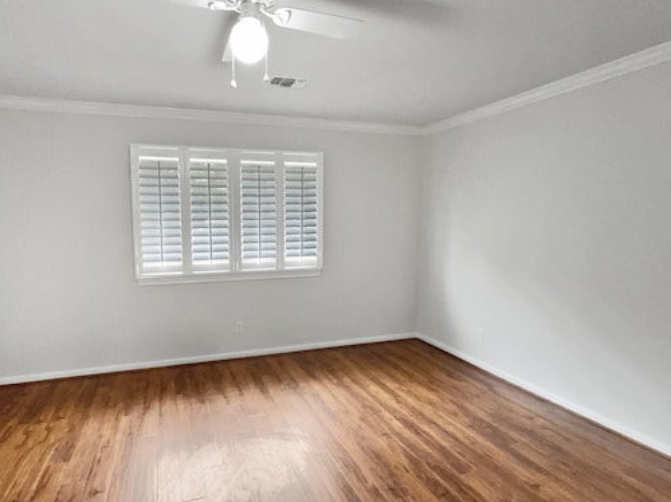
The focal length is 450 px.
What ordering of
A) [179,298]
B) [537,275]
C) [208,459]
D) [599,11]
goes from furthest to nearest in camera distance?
[179,298], [537,275], [208,459], [599,11]

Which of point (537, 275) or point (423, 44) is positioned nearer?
point (423, 44)

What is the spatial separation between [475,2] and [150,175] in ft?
10.7

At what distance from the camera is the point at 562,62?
10.1ft

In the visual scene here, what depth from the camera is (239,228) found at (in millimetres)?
4724

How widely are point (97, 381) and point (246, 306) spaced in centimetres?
152

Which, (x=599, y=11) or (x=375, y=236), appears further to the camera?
(x=375, y=236)

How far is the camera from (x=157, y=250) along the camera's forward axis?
443 centimetres

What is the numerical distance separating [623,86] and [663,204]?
0.86 metres

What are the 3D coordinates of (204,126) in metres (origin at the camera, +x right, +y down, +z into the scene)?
(-1.29, -1.22, 4.57)

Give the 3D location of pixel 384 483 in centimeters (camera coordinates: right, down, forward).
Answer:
(28, 132, 250)

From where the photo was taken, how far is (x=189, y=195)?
4.52 metres

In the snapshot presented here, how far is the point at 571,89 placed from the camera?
3440mm

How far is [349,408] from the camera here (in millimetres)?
3524

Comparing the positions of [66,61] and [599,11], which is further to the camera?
[66,61]

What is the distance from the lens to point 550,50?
9.36 feet

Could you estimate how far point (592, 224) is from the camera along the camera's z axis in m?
3.30

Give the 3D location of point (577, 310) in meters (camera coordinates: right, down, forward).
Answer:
(1.86, 0.46, 3.43)

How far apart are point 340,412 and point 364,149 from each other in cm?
297

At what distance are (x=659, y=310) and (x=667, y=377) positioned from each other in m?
0.43

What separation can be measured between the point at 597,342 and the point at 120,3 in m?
3.64

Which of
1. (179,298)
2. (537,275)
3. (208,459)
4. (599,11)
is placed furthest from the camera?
(179,298)

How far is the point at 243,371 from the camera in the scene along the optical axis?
4.38m
